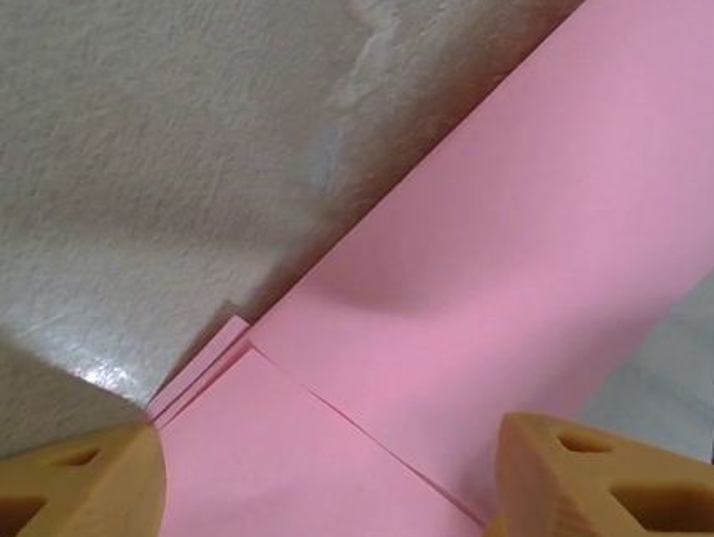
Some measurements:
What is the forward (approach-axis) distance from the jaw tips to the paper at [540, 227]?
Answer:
1.7 inches
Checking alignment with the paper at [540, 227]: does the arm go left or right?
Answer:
right
